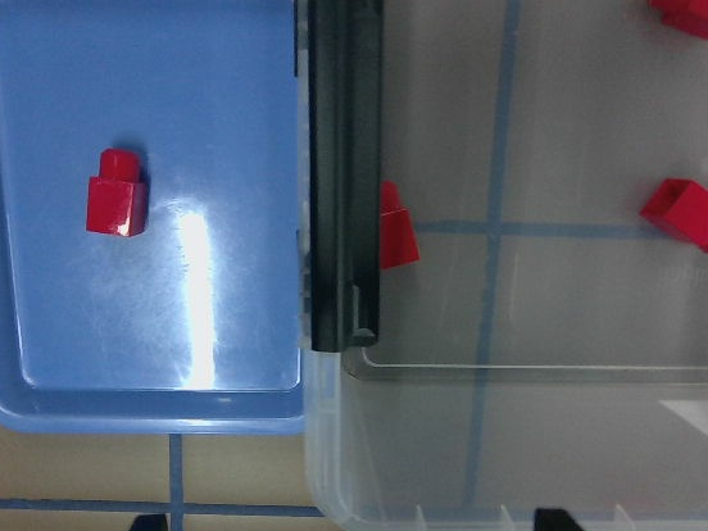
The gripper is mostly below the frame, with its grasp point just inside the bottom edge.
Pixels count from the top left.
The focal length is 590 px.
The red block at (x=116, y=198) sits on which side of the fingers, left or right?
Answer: left
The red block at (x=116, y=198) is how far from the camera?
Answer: 40.6 centimetres
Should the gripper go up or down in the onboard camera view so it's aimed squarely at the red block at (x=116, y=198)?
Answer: up
